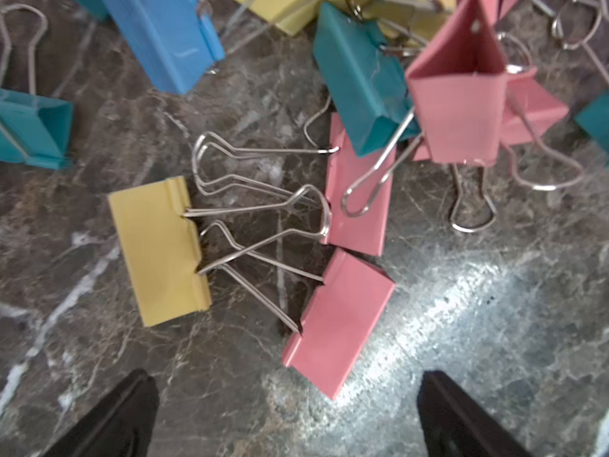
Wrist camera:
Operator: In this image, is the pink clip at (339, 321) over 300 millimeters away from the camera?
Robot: no
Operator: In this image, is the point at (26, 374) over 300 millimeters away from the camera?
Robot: no
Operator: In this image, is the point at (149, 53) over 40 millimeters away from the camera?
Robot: yes
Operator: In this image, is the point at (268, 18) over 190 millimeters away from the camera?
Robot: no
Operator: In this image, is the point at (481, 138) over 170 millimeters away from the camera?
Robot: no
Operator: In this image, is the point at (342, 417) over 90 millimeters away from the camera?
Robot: yes
